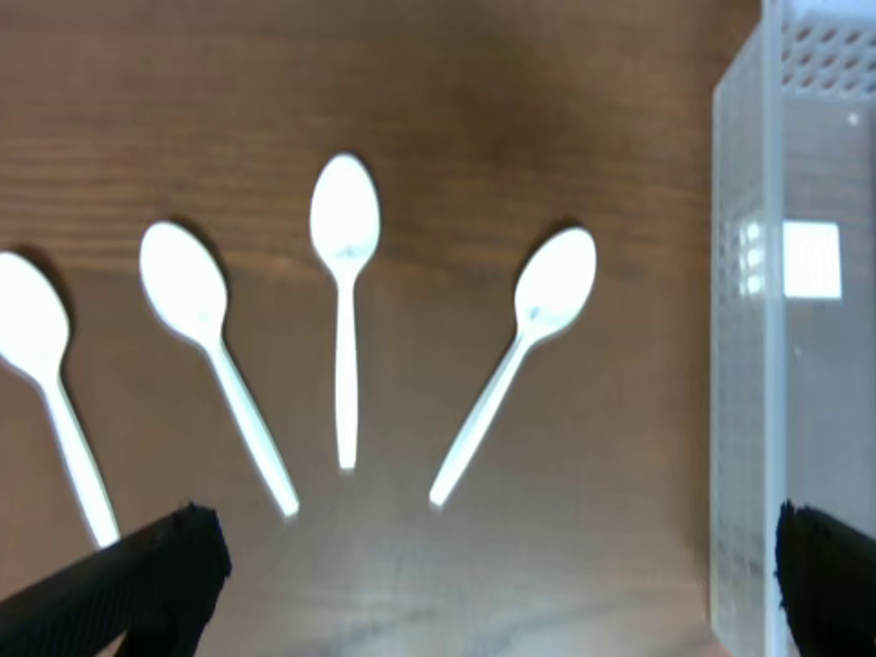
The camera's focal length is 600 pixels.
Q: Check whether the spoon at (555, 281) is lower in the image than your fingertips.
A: nope
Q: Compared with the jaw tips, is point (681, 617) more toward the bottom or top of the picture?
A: bottom
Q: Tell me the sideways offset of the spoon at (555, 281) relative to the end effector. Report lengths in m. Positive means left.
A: -0.035
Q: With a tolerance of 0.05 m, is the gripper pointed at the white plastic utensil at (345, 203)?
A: nope
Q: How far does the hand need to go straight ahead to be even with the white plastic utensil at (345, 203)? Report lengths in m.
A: 0.251
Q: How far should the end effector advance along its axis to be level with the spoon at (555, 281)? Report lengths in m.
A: 0.239
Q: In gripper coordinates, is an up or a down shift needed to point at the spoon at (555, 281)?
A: down
